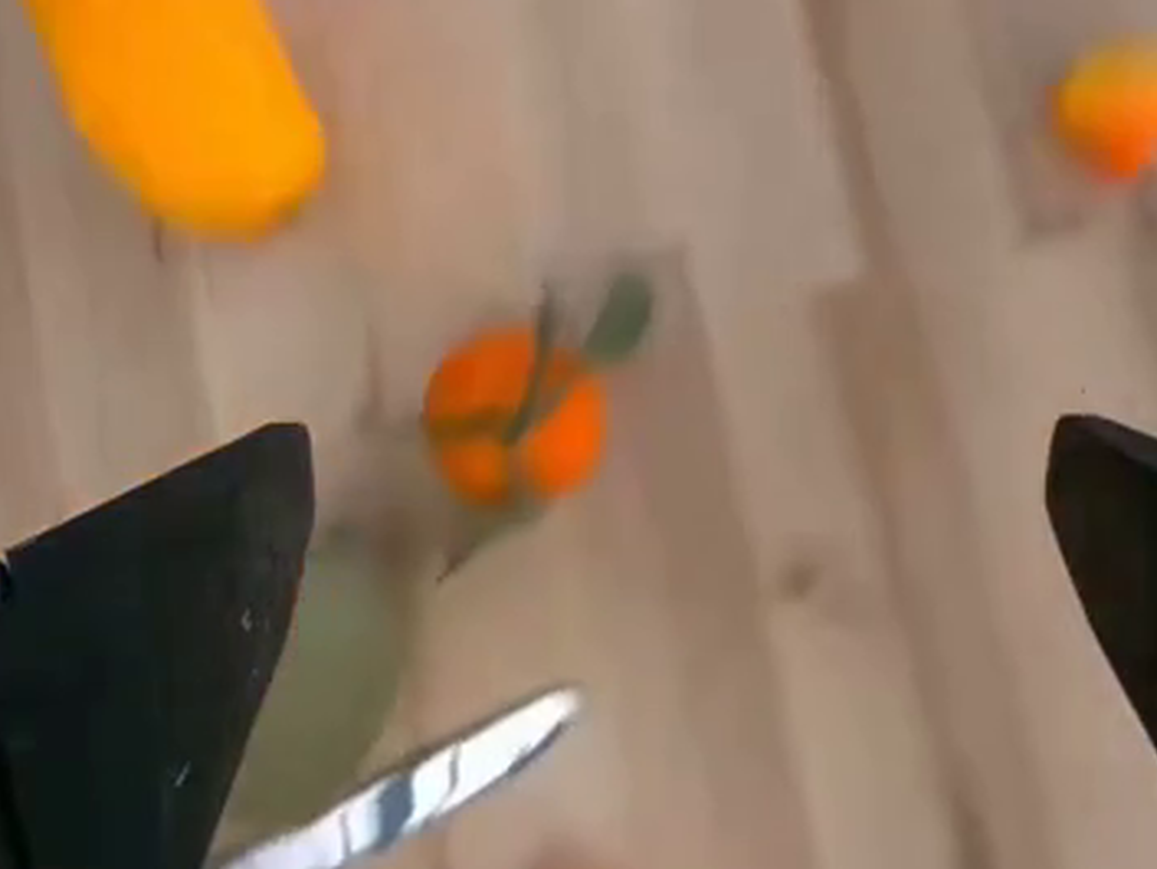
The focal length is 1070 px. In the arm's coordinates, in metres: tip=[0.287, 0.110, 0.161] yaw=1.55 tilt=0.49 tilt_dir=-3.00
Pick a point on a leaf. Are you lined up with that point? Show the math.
Leaf: at (617, 336)
Spot straight below the gripper: (704, 442)
Gap right in the picture ≈ -0.023 m
Gap up in the picture ≈ 0.029 m
Picture right, in the arm's axes = (cos(yaw), sin(yaw)) = (cos(1.55), sin(1.55)) = (0.021, 1.000)
Picture up, in the arm's axes = (-sin(yaw), cos(yaw)) = (-1.000, 0.021)
Move = gap right × picture right + gap up × picture up = -0.023 × (0.021, 1.000) + 0.029 × (-1.000, 0.021) = (-0.029, -0.022) m
Goal = tip + move = (0.287, 0.110) + (-0.029, -0.022) = (0.258, 0.088) m
Length of the move = √((-0.029)² + (-0.022)²) = 0.036 m
Lined up (within 0.02 m)? 0.036 ≥ 0.02, so no
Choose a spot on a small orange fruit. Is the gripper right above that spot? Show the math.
Small orange fruit: at (535, 467)
Spot straight below the gripper: (704, 442)
Gap right in the picture ≈ -0.040 m
Gap up in the picture ≈ -0.005 m
Picture right, in the arm's axes = (cos(yaw), sin(yaw)) = (cos(1.55), sin(1.55)) = (0.021, 1.000)
Picture up, in the arm's axes = (-sin(yaw), cos(yaw)) = (-1.000, 0.021)
Move = gap right × picture right + gap up × picture up = -0.040 × (0.021, 1.000) + (-0.005) × (-1.000, 0.021) = (0.004, -0.040) m
Goal = tip + move = (0.287, 0.110) + (0.004, -0.040) = (0.291, 0.070) m
Length of the move = √(0.004² + (-0.040)²) = 0.040 m
Lined up (within 0.02 m)? 0.040 ≥ 0.02, so no
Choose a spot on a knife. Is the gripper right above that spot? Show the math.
Knife: at (450, 775)
Spot straight below the gripper: (704, 442)
Gap right in the picture ≈ -0.065 m
Gap up in the picture ≈ -0.084 m
Picture right, in the arm's axes = (cos(yaw), sin(yaw)) = (cos(1.55), sin(1.55)) = (0.021, 1.000)
Picture up, in the arm's axes = (-sin(yaw), cos(yaw)) = (-1.000, 0.021)
Move = gap right × picture right + gap up × picture up = -0.065 × (0.021, 1.000) + (-0.084) × (-1.000, 0.021) = (0.083, -0.067) m
Goal = tip + move = (0.287, 0.110) + (0.083, -0.067) = (0.370, 0.043) m
Length of the move = √(0.083² + (-0.067)²) = 0.107 m
Lined up (within 0.02 m)? 0.107 ≥ 0.02, so no
